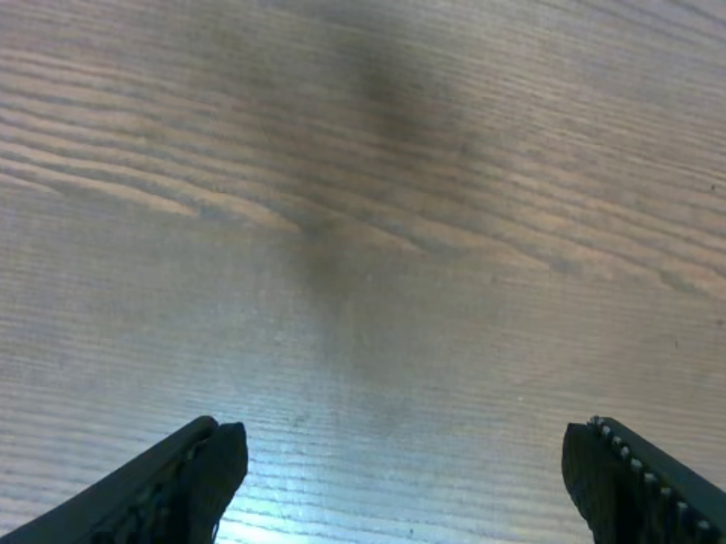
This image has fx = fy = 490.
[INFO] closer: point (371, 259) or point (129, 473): point (129, 473)
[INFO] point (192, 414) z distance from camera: 0.282 meters
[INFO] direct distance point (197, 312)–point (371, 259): 0.105 meters
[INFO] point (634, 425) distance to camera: 0.302 meters
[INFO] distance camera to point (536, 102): 0.329 meters
